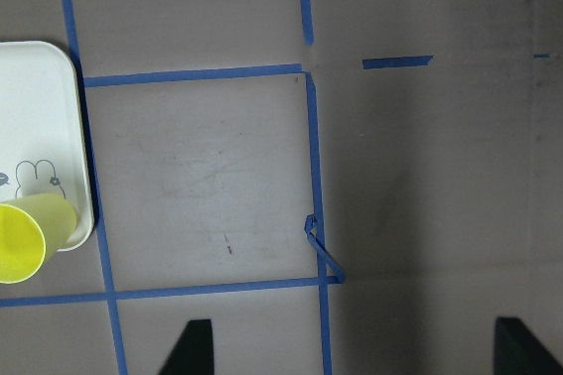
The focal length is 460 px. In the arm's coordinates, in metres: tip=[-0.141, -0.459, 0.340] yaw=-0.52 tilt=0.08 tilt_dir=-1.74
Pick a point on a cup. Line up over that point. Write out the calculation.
Cup: pixel (38, 223)
Spot straight below the gripper: (323, 155)
Gap right in the image ≈ -0.264 m
Gap up in the image ≈ -0.045 m
Image right, in the arm's axes = (cos(yaw), sin(yaw)) = (cos(-0.52), sin(-0.52)) = (0.868, -0.497)
Image up, in the arm's axes = (-sin(yaw), cos(yaw)) = (0.497, 0.868)
Move = gap right × image right + gap up × image up = -0.264 × (0.868, -0.497) + (-0.045) × (0.497, 0.868) = (-0.252, 0.092) m
Goal = tip + move = (-0.141, -0.459) + (-0.252, 0.092) = (-0.393, -0.367) m
Length of the move = √((-0.252)² + 0.092²) = 0.268 m
Lined up to begin with (within 0.02 m)? 0.268 ≥ 0.02, so no
